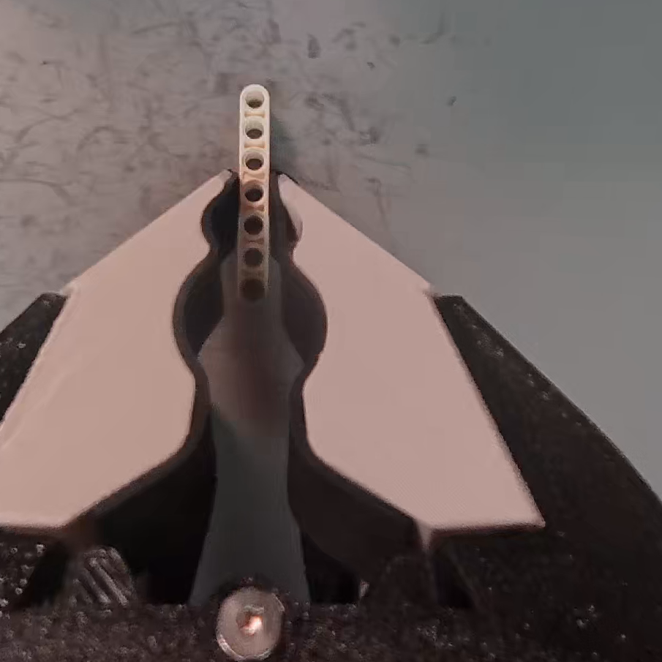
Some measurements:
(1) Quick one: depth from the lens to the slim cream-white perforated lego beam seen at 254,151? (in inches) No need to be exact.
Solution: 6 in
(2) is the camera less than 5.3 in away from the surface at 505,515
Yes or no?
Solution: yes
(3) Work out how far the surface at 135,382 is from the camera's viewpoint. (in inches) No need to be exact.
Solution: 3 in
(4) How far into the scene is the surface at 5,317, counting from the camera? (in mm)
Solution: 135 mm
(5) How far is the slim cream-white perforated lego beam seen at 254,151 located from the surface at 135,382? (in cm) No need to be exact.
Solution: 8 cm
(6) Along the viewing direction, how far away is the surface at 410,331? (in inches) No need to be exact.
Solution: 4 in
